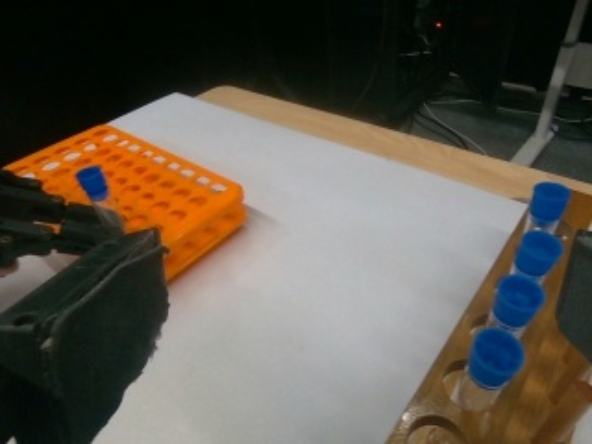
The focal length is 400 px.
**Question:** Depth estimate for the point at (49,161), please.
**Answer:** 42.8cm

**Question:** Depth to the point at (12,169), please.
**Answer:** 42.3cm

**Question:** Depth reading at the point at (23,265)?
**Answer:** 38.1cm

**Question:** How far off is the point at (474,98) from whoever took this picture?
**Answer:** 192.7cm

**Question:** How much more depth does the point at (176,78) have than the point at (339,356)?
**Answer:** 115.7cm

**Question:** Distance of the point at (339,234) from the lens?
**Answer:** 36.7cm

